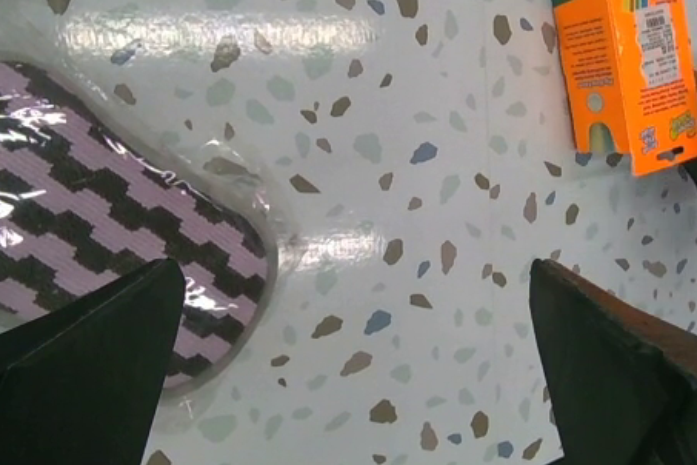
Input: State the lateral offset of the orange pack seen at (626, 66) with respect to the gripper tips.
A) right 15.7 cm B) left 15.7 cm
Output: A) right 15.7 cm
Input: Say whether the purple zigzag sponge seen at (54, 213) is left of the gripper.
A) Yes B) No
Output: A) Yes
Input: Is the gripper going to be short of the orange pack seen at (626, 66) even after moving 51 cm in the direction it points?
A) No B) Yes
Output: A) No
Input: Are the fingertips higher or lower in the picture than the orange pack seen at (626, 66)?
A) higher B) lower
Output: B) lower
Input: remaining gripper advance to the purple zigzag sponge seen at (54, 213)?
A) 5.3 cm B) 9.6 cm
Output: A) 5.3 cm
